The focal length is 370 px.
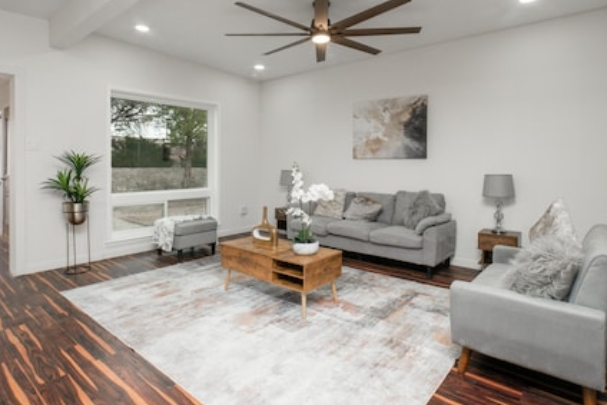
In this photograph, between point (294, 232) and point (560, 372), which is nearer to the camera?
point (560, 372)

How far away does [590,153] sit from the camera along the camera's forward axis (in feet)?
12.8

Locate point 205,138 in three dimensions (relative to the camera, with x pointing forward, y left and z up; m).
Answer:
(6.40, 1.76, 1.18)

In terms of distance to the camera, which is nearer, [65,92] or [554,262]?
[554,262]

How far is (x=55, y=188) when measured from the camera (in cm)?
441

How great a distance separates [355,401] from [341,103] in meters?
4.59

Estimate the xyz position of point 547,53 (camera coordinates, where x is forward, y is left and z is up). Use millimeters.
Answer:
(4021, -2765, 1705)

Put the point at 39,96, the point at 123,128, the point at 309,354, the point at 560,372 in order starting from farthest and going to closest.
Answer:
the point at 123,128 → the point at 39,96 → the point at 309,354 → the point at 560,372

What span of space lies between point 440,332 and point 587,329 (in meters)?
1.16

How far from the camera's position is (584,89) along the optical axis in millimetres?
3862

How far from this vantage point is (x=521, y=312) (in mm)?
2112

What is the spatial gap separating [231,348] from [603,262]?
90.7 inches

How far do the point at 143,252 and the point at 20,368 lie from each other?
117 inches

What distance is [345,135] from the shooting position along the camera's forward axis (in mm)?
5863

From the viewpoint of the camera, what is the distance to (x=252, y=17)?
391 centimetres

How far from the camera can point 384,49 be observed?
4.96 meters

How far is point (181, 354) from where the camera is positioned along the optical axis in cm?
261

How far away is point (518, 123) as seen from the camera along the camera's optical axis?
429 centimetres

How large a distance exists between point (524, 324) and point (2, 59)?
5.39 m

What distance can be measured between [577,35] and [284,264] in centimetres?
396

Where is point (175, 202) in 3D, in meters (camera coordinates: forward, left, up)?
(6.01, 2.11, 0.03)

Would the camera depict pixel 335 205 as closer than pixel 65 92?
No

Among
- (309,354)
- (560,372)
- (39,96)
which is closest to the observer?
(560,372)
